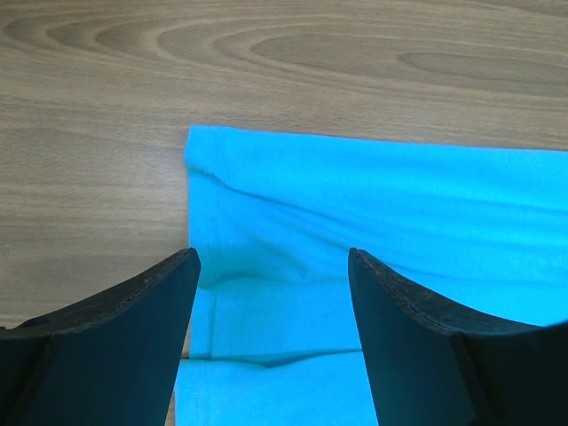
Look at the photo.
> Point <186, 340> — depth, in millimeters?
~217 mm
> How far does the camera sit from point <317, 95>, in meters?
~0.220 m
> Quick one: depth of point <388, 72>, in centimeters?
~22.4 cm
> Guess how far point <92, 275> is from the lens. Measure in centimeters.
~21.1 cm
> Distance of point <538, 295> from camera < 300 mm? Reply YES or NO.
YES
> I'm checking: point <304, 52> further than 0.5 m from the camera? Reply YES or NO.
NO
